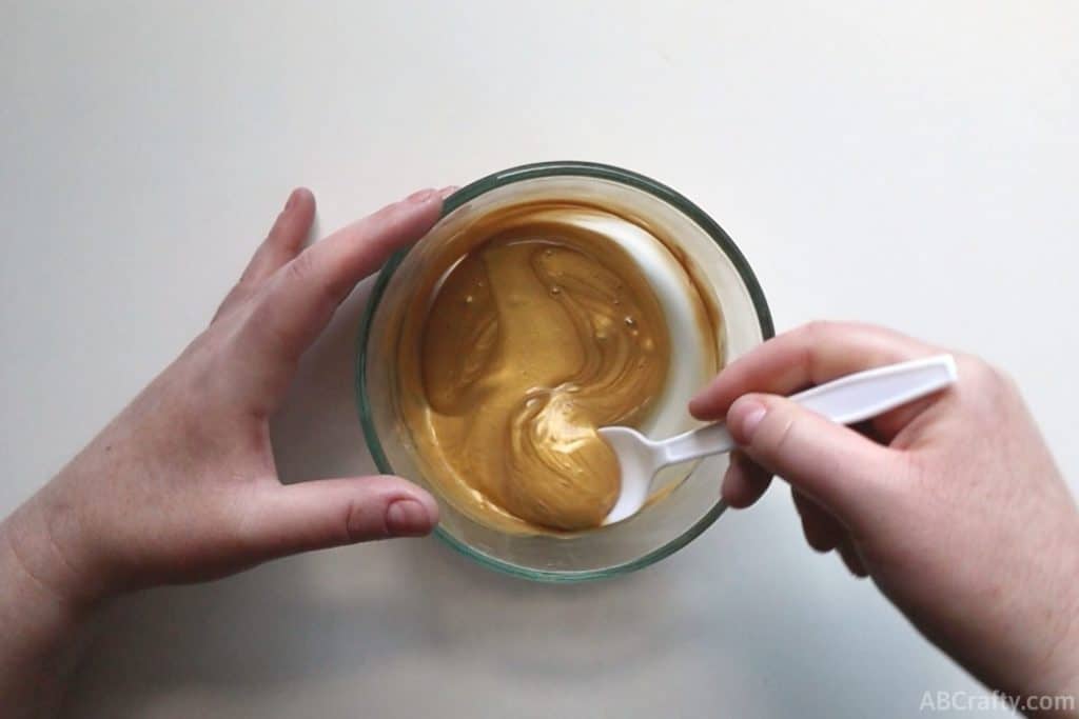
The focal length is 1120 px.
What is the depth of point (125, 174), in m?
0.467
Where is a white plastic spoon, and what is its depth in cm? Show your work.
Position in the image: (820, 400)
Edges: (623, 471), (953, 364)
Span in pixels = sqrt((953 - 623)^2 + (471 - 364)^2) = 347 px
Real span ≈ 11.4 cm
Distance = focal length * real span / span in pixels = 1120 * 11.4 / 347 = 36.8 cm
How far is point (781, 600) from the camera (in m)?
0.455
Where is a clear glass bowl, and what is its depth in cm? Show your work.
Position in the image: (731, 340)
Edges: (518, 576), (609, 168)
Span in pixels = sqrt((609 - 518)^2 + (576 - 168)^2) = 418 px
Real span ≈ 16.2 cm
Distance = focal length * real span / span in pixels = 1120 * 16.2 / 418 = 43.4 cm
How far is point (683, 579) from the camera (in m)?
0.455
